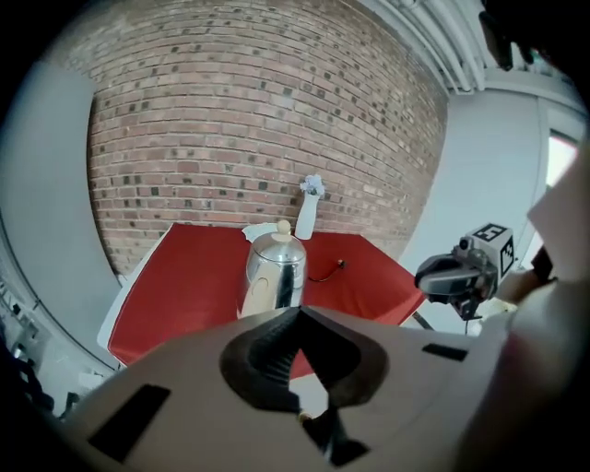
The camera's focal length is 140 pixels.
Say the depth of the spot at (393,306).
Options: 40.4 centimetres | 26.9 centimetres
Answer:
40.4 centimetres
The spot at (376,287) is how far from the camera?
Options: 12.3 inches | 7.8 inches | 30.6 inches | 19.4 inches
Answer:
19.4 inches
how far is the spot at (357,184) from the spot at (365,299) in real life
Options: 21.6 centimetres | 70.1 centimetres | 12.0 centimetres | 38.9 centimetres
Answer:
70.1 centimetres
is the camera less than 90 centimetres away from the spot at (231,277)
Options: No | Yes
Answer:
Yes
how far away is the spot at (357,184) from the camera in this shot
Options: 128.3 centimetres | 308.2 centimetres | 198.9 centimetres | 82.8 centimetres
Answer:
82.8 centimetres
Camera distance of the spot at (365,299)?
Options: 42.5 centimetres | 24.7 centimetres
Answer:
42.5 centimetres
